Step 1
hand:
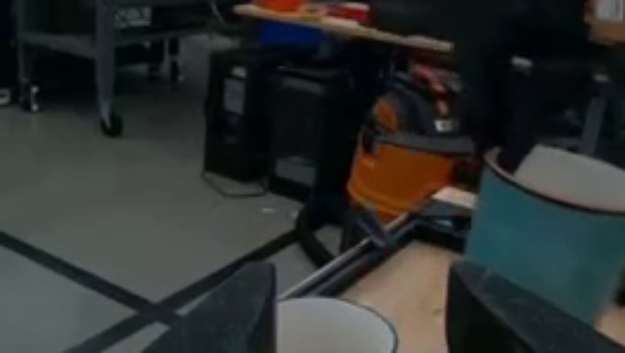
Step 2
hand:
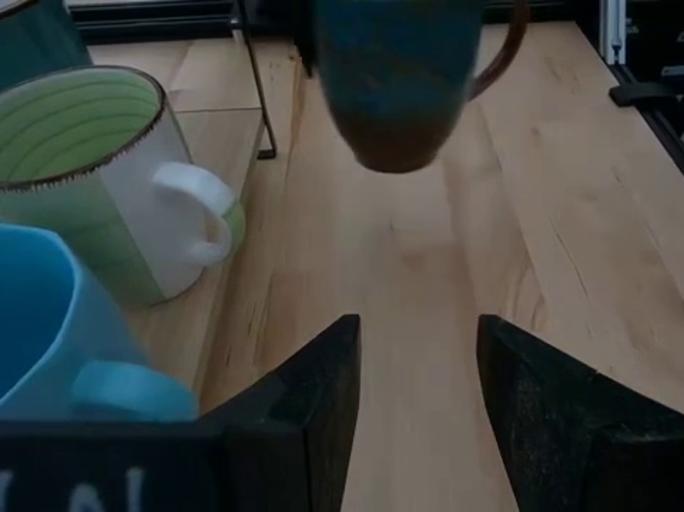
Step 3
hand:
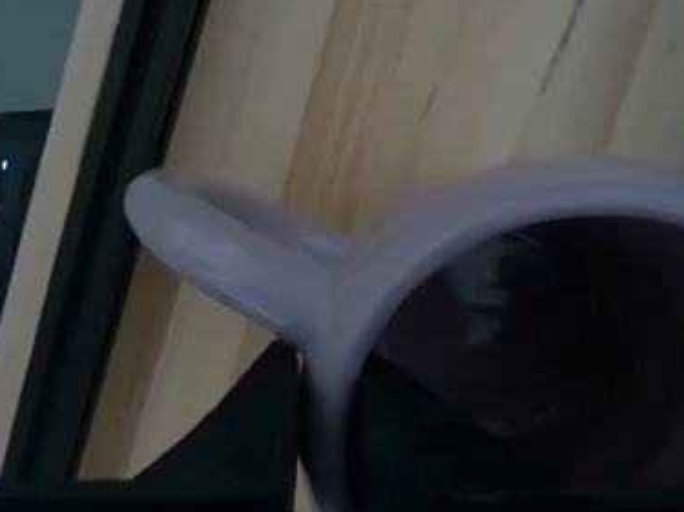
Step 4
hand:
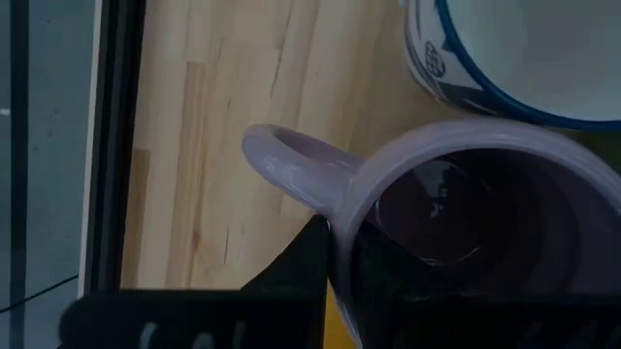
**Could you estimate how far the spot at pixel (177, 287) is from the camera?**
approximately 27 centimetres

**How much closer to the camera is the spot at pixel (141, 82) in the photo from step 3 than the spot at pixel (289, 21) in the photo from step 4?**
5 centimetres

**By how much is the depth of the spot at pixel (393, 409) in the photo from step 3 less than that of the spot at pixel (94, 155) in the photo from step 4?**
16 centimetres

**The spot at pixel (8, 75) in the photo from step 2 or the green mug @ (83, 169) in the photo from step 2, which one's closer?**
the green mug @ (83, 169) in the photo from step 2

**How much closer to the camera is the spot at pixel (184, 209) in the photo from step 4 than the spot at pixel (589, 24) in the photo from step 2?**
27 centimetres

